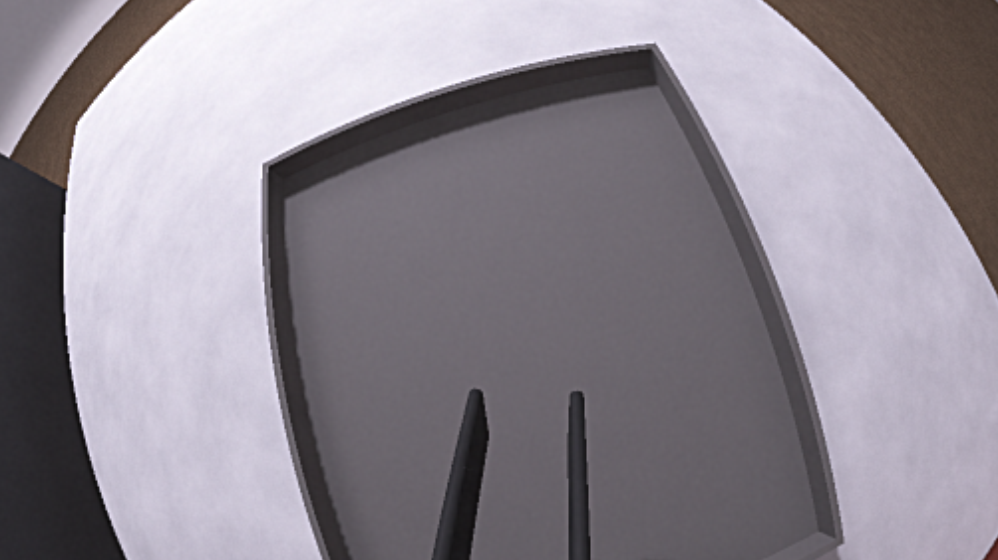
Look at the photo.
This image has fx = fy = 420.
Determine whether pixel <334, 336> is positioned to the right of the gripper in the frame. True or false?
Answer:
False
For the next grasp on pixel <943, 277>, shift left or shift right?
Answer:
Right
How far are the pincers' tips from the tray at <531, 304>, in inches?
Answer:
3.4 inches
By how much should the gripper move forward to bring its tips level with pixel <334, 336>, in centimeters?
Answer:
7.5 centimeters
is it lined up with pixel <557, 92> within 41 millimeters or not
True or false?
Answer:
False
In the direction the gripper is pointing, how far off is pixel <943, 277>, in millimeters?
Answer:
108 millimeters
